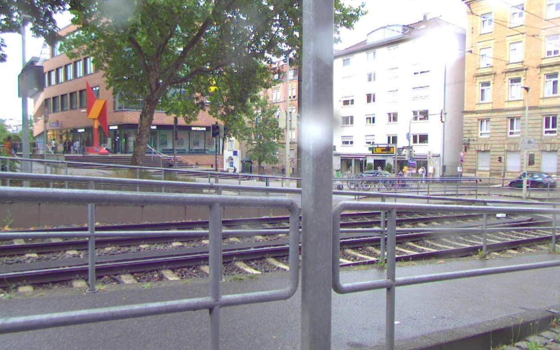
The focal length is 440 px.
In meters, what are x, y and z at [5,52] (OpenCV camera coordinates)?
(-10.89, -4.65, 16.61)

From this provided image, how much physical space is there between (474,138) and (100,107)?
3950 centimetres

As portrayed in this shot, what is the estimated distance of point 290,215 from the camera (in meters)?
12.6

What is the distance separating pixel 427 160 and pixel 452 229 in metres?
46.1

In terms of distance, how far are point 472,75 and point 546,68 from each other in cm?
713

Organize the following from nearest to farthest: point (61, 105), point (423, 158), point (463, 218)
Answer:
1. point (463, 218)
2. point (61, 105)
3. point (423, 158)

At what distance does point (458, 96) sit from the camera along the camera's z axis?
57.1 metres

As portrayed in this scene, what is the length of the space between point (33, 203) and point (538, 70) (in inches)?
1924

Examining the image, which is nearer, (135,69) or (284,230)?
(284,230)

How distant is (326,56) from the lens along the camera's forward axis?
2212mm

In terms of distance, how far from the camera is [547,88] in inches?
1794

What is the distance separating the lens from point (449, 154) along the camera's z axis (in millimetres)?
56427

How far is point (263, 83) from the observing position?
72.3 feet

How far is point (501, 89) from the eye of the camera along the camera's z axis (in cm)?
4872

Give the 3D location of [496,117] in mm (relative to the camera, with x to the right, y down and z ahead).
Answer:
(22744, -5871, 49154)

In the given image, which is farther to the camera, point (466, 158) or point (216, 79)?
point (466, 158)

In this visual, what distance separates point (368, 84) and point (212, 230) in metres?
56.4

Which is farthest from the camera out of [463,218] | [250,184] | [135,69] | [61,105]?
[61,105]

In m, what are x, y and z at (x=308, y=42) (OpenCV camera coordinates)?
(0.13, -0.60, 2.11)

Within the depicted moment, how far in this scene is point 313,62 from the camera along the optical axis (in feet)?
7.02

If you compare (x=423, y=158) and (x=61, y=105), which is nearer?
(x=61, y=105)

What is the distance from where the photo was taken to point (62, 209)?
9.67 meters

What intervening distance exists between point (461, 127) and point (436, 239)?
148 ft
